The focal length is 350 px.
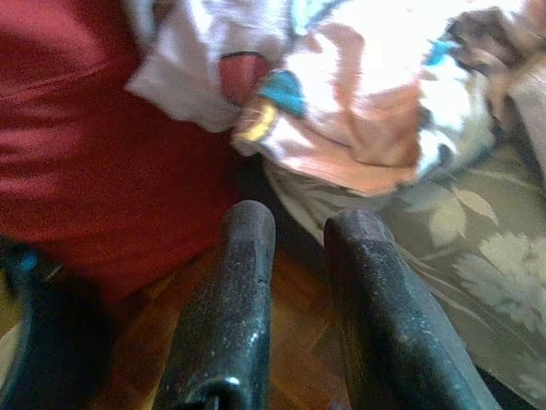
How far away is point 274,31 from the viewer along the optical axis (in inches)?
12.76

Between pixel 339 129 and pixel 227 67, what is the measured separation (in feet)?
0.407

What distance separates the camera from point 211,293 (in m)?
0.064

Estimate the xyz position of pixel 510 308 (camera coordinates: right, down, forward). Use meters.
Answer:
(0.219, 0.094, 0.313)

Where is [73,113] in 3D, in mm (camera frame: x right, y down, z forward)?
(-210, -99, 363)

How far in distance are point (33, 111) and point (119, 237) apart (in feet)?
0.846

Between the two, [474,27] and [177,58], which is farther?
[177,58]

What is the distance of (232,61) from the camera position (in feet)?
1.083

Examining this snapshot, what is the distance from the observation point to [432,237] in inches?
12.77

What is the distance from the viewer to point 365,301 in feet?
0.212

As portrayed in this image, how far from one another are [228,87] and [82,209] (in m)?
0.272

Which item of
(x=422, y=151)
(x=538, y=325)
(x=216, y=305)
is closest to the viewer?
(x=216, y=305)

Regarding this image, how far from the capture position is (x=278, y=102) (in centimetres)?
31.5

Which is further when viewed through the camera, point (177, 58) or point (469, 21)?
point (177, 58)

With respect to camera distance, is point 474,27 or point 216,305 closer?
point 216,305

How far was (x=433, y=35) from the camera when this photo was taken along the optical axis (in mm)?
275

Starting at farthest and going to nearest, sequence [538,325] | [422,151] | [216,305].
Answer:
[538,325], [422,151], [216,305]

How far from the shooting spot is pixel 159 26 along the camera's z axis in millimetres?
333

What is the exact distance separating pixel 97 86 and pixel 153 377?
1.858ft

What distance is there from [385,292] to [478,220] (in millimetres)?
288

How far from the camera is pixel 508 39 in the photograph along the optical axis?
0.272m

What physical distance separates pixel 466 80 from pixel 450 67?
16 mm

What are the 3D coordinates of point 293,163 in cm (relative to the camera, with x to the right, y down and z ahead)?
(2.0, -4.0, 32.4)
